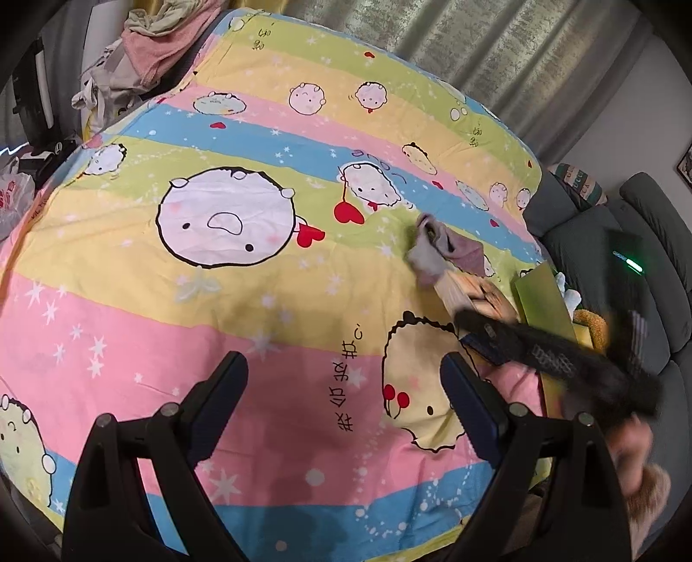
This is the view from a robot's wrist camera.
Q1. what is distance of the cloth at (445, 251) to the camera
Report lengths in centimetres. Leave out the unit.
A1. 31.2

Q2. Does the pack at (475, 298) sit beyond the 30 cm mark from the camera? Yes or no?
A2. no

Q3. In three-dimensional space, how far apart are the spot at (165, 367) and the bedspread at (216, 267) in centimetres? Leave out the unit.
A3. 9.4

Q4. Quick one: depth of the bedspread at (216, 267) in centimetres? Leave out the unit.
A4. 20.3

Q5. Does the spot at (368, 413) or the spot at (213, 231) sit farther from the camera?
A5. spot at (213, 231)

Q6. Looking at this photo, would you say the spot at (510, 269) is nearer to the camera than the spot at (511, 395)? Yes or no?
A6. no

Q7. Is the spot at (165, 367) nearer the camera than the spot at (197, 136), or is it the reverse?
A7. spot at (165, 367)

